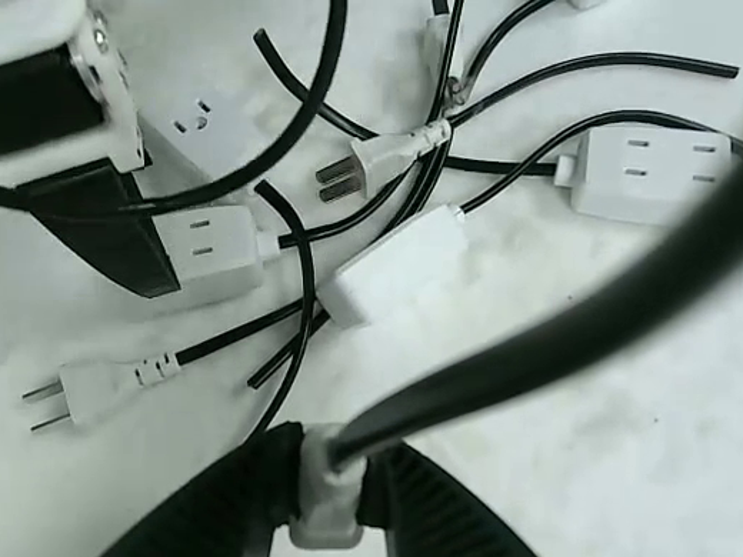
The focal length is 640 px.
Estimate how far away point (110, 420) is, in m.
0.224
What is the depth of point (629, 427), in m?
0.216
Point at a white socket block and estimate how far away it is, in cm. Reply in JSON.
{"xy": [393, 263], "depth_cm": 20.5}
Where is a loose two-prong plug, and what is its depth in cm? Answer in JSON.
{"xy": [70, 394], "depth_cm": 22.0}
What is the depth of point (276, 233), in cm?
23.9
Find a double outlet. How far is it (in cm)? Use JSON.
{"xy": [642, 169], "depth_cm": 22.2}
